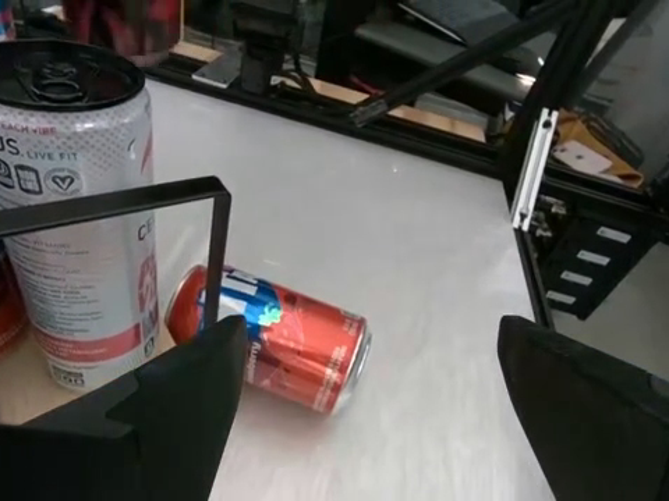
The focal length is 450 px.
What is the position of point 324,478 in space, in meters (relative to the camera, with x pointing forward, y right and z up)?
(0.266, -0.006, -0.136)

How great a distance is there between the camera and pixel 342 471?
27.2 centimetres

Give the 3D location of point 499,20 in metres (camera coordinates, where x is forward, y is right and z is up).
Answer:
(1.011, 0.369, 0.516)

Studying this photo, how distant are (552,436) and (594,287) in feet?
2.290

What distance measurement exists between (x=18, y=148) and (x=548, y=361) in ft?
0.506

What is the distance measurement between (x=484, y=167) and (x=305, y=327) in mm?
443

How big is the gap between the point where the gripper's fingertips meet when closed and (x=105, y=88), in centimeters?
12.1

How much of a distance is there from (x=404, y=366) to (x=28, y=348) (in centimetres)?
24.4

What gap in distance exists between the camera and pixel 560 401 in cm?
8.2

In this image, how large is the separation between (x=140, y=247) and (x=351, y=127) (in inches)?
18.27

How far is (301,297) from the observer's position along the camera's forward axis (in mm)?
285

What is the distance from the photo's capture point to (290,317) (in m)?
0.268

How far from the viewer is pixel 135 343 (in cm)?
21.5

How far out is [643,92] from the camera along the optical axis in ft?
8.030

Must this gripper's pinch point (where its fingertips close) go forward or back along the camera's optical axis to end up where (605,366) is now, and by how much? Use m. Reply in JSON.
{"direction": "back", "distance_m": 0.033}

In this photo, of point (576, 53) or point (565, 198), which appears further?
point (565, 198)

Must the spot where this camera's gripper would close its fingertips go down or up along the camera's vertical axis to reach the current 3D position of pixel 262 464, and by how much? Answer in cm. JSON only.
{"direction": "down", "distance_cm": 10.6}

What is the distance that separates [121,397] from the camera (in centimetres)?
6.5

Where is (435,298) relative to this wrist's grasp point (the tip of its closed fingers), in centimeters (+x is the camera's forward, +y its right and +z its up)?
(30.2, 8.3, -2.4)

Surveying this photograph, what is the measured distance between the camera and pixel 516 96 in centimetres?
75.5

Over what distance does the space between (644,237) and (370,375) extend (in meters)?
0.509

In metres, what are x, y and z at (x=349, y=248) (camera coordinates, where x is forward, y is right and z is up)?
(0.437, 0.014, 0.002)

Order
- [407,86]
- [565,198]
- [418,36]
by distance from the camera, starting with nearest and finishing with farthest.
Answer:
[407,86]
[565,198]
[418,36]

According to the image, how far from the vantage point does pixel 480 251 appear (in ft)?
1.588

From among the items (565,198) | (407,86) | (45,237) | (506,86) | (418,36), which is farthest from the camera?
(418,36)

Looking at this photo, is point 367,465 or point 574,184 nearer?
point 367,465

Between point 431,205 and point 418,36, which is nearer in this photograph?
point 431,205
